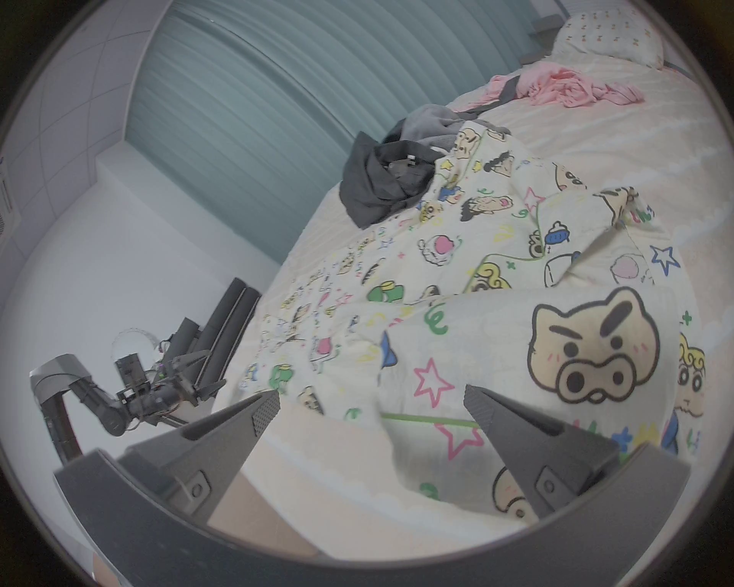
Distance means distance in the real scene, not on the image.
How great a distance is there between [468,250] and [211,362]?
210.0cm

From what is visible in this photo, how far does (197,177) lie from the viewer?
1445 mm

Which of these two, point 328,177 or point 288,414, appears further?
point 328,177

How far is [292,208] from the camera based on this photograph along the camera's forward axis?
176.4 cm

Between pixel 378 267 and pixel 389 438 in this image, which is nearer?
pixel 389 438

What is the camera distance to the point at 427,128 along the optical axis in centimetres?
29.0

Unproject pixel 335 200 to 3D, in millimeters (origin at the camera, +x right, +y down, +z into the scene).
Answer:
(-148, -445, 881)

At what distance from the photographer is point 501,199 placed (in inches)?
6.91

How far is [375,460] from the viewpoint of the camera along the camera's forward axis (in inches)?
4.61

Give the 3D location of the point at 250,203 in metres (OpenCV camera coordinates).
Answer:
(-1.164, -0.916, 1.717)

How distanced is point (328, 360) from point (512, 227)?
8.76 inches

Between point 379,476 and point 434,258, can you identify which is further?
point 434,258

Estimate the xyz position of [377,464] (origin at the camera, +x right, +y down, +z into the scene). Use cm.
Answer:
(0.8, 12.1, 11.4)

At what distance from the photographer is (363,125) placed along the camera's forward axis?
3.705 feet

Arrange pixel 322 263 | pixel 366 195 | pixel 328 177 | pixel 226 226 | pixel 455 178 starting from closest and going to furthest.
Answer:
pixel 455 178, pixel 366 195, pixel 322 263, pixel 328 177, pixel 226 226

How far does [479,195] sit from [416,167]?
15.1 centimetres

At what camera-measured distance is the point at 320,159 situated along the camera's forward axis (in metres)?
1.369

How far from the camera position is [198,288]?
1655mm

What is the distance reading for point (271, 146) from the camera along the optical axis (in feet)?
4.232

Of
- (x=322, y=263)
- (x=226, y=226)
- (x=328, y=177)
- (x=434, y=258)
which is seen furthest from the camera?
(x=226, y=226)

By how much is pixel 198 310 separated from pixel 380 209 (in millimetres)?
2162

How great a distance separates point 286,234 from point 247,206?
511 mm

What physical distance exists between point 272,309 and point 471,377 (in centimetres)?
54.8
